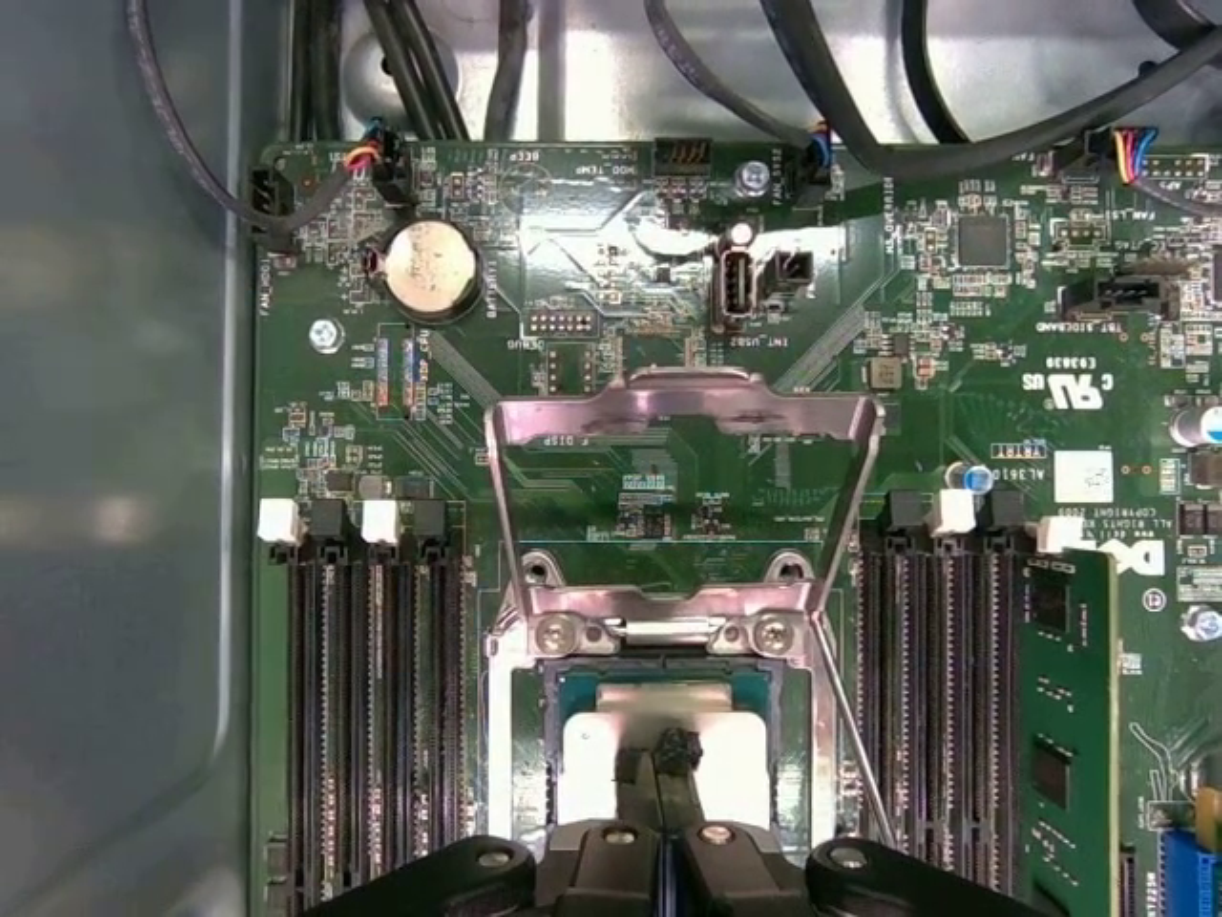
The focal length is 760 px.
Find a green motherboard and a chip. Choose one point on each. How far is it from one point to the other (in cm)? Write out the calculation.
Green motherboard: at (1024, 314), depth ≈ 17.0 cm
Chip: at (982, 234), depth ≈ 17.0 cm
Offset across the image ≈ 2.1 cm
Depth offset = 17.0 - 17.0 = 0.0 cm
Distance = sqrt(offset across the image^2 + depth offset^2) = sqrt(2.1^2 + 0.0^2) = 2.1 cm
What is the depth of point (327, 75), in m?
0.185
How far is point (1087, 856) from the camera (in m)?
0.141
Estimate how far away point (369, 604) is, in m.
0.164
